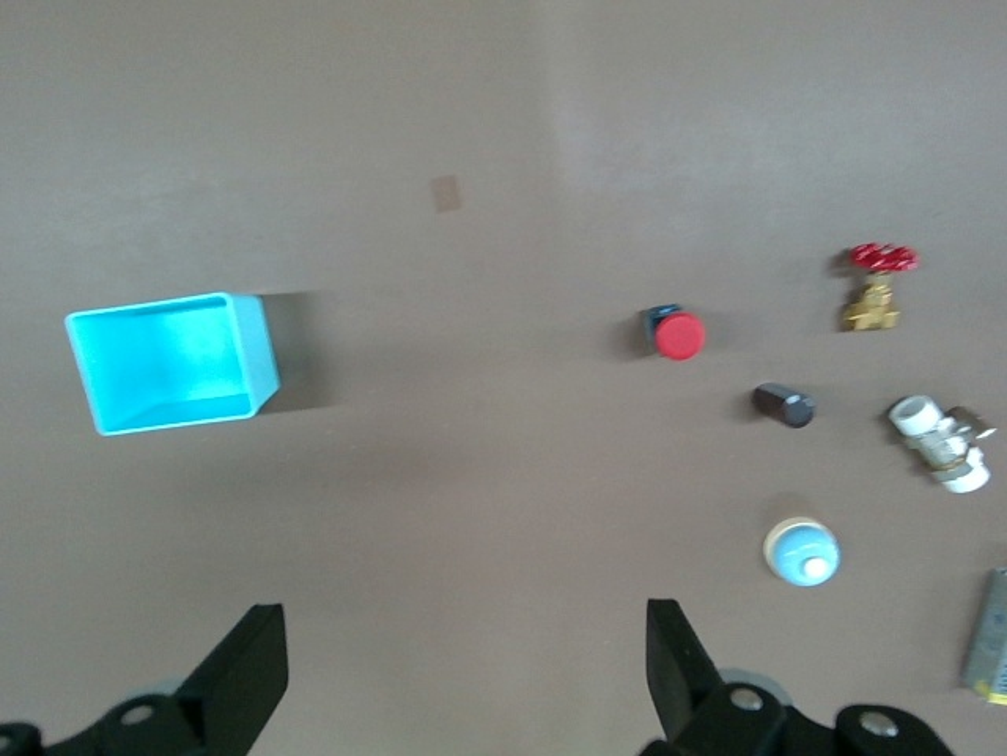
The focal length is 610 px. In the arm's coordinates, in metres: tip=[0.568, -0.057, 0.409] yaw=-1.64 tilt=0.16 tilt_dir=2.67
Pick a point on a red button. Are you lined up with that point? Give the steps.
Red button: pixel (680, 334)
Where the gripper would land: (524, 347)
Offset right in the picture ~ 0.126 m
Offset up in the picture ~ 0.024 m
Picture right, in the arm's axes = (cos(yaw), sin(yaw)) = (cos(-1.64), sin(-1.64)) = (-0.069, -0.998)
Picture up, in the arm's axes = (-sin(yaw), cos(yaw)) = (0.998, -0.069)
Move = offset right * picture right + offset up * picture up = 0.126 * (-0.069, -0.998) + 0.024 * (0.998, -0.069) = (0.015, -0.127) m
Goal = tip + move = (0.568, -0.057) + (0.015, -0.127) = (0.583, -0.184) m
Distance to move = sqrt(0.015**2 + (-0.127)**2) = 0.128 m
Lined up (within 0.02 m)? 0.128 >= 0.02, so no
